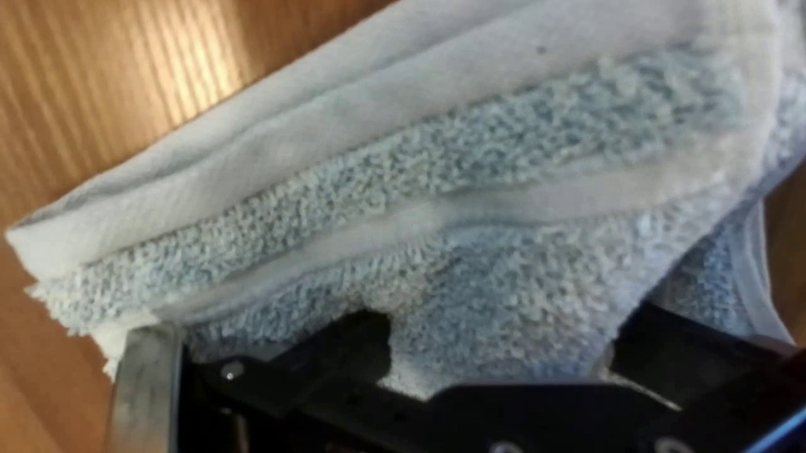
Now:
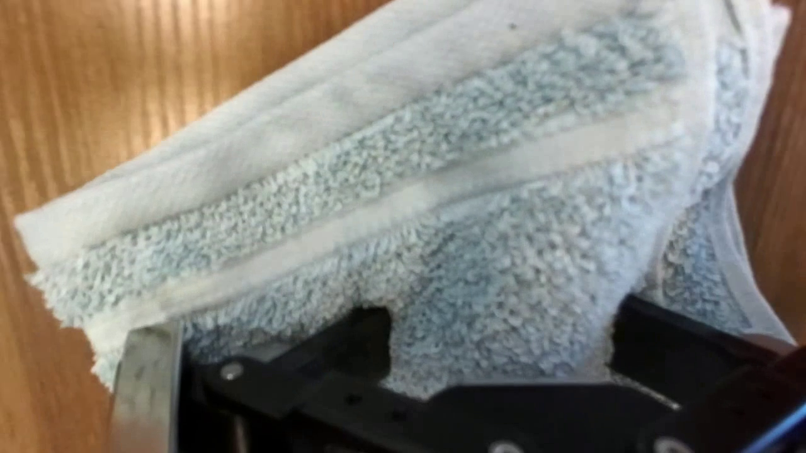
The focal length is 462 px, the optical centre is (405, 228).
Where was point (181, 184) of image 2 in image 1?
moved
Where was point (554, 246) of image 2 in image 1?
moved
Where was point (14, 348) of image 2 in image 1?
out of view
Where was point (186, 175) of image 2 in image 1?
moved
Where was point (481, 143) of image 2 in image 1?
moved
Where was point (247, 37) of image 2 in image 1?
out of view
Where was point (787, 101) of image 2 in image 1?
out of view
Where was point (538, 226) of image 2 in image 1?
moved
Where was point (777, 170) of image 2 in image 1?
out of view
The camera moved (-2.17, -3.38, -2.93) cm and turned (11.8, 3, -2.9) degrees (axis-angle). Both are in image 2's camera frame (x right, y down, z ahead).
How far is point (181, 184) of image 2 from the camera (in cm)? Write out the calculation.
Same point in image 1: it moved, so can't triangulate
Depth ≈ 11.4 cm
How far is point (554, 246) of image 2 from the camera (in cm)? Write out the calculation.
Same point in image 1: it moved, so can't triangulate
Depth ≈ 11.5 cm
